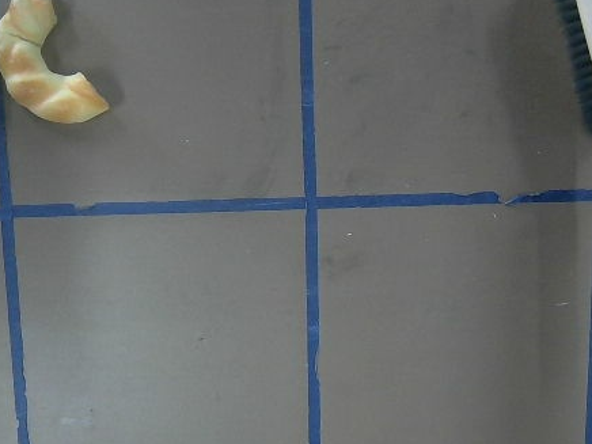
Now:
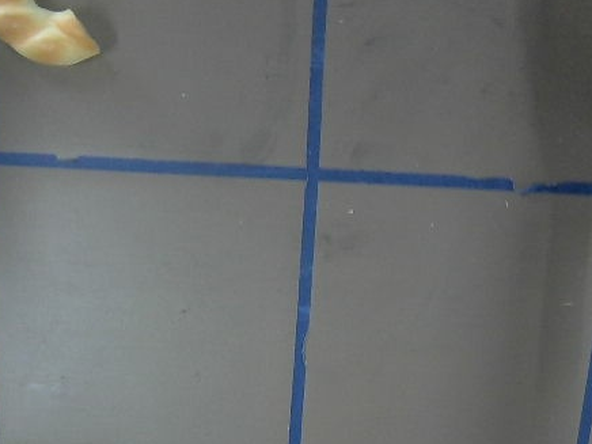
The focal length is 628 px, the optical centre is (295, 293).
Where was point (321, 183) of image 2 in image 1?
[319, 210]
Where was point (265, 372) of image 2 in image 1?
[282, 391]
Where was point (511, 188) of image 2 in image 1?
[497, 200]
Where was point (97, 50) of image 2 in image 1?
[106, 107]
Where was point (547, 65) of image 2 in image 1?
[519, 86]
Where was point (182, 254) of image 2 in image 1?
[196, 286]
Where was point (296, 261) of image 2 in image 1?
[303, 284]
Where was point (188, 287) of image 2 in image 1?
[203, 316]
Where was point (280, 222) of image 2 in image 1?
[285, 249]
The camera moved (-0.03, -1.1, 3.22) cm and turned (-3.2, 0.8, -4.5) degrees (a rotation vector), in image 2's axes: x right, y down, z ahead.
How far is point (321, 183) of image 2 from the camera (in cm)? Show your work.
Same point in image 1: (319, 210)
Lens distortion: small
Without the rotation = (319, 210) rotated by (3.2, -0.8, 4.5) degrees = (318, 176)
Disparity in y = 176 - 183 = -7 px, too small to triangulate
Depth: about 47.2 cm
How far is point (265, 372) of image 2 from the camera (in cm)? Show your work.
Same point in image 1: (282, 391)
Lens distortion: small
Without the rotation = (282, 391) rotated by (3.2, -0.8, 4.5) degrees = (267, 354)
Disparity in y = 354 - 372 = -18 px
Pixels from centre = 354 - 293 = 61 px
Depth = (focal length * move down - pixels from centre * move ahead) / disparity = (628 * (-1.1) - 61 * 3.22) / (-18) = (-690.8 - 196.42) / (-18) = -887.22 / (-18) = 49.3 cm
